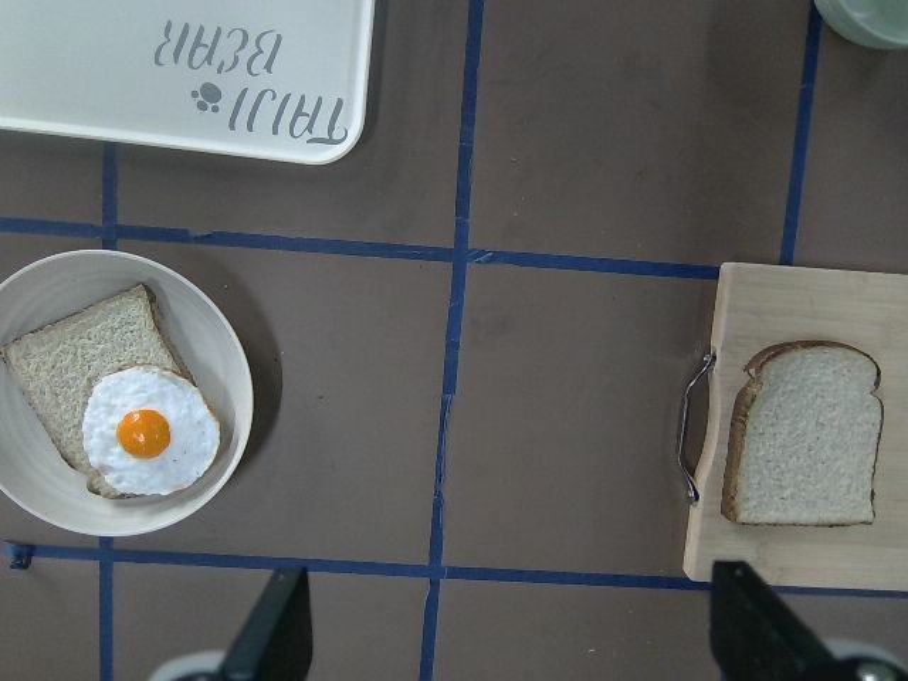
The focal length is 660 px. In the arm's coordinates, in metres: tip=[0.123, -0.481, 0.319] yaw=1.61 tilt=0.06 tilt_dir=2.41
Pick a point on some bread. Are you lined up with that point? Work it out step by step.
Bread: at (809, 410)
Spot straight below the gripper: (457, 389)
Gap right in the image ≈ 0.249 m
Gap up in the image ≈ -0.019 m
Image right, in the arm's axes = (cos(yaw), sin(yaw)) = (cos(1.61), sin(1.61)) = (-0.039, 0.999)
Image up, in the arm's axes = (-sin(yaw), cos(yaw)) = (-0.999, -0.039)
Move = gap right × image right + gap up × image up = 0.249 × (-0.039, 0.999) + (-0.019) × (-0.999, -0.039) = (0.009, 0.249) m
Target = tip + move = (0.123, -0.481) + (0.009, 0.249) = (0.132, -0.232) m
Length of the move = √(0.009² + 0.249²) = 0.249 m
Lined up (within 0.02 m)? 0.249 ≥ 0.02, so no
